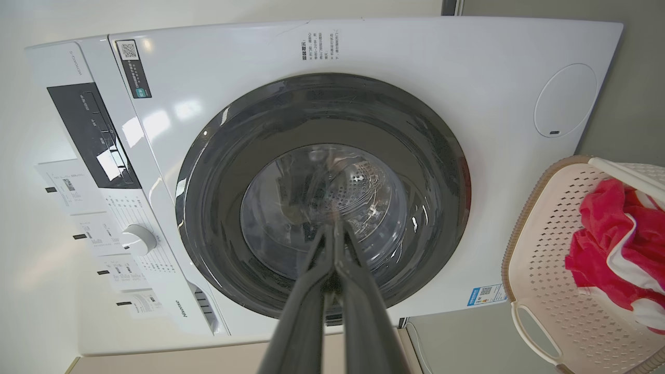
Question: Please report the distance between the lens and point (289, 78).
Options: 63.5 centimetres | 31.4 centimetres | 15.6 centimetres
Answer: 31.4 centimetres

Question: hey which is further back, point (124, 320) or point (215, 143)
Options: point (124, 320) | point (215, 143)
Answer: point (124, 320)

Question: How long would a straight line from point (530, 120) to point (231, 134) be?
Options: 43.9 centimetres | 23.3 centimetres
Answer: 43.9 centimetres

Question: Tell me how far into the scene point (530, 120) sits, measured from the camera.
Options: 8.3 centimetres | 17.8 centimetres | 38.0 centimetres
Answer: 38.0 centimetres

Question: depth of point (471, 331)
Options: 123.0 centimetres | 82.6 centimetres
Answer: 82.6 centimetres

